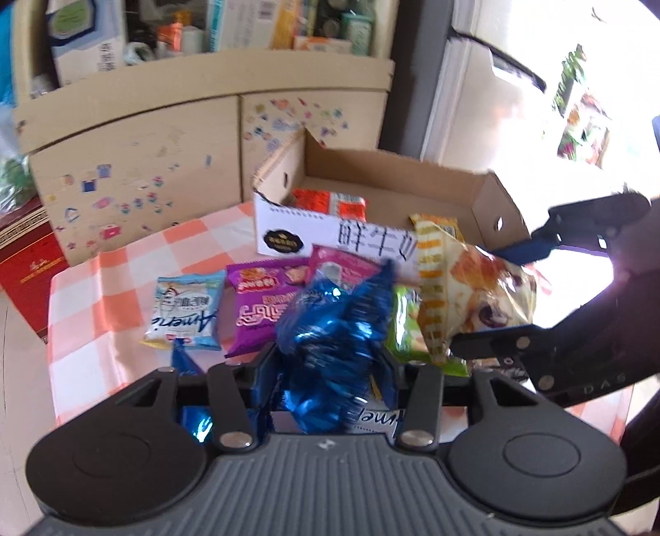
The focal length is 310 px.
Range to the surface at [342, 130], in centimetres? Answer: Looks like 45.1 cm.
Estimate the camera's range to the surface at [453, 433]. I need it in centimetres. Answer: Estimated at 19.6 cm.
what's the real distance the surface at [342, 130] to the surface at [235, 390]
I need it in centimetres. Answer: Estimated: 45.8 cm.
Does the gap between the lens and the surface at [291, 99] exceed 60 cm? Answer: nope
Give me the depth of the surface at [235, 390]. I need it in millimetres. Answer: Close to 81 mm.
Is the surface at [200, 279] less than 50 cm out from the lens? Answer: yep
